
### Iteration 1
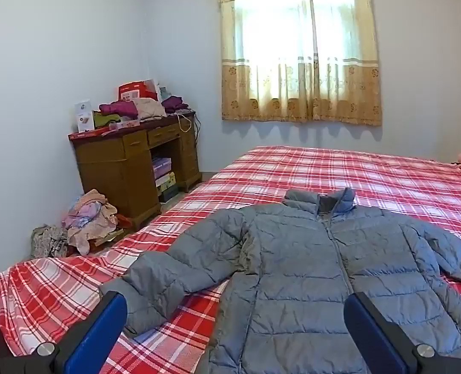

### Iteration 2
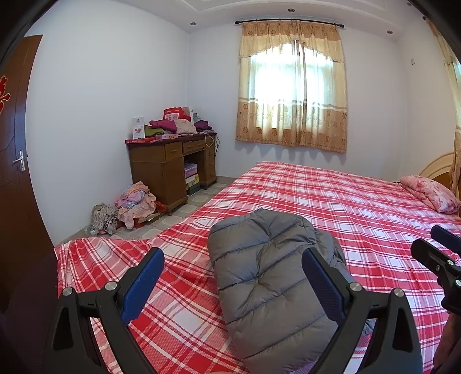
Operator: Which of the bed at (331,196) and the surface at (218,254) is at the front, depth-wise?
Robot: surface at (218,254)
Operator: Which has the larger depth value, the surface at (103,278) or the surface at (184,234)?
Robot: surface at (184,234)
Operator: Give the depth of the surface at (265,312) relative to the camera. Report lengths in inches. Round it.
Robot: 8
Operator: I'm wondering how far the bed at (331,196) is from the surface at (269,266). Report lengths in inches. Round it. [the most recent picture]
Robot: 28
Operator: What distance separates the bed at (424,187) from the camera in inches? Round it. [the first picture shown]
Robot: 36
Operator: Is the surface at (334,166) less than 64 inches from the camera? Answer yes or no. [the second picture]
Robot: No.
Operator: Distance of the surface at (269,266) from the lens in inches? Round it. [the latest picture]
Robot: 11
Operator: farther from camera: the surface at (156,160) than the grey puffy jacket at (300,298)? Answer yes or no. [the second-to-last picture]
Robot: Yes.
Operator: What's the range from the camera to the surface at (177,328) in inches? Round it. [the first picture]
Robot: 16
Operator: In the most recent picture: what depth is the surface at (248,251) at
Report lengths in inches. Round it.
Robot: 12
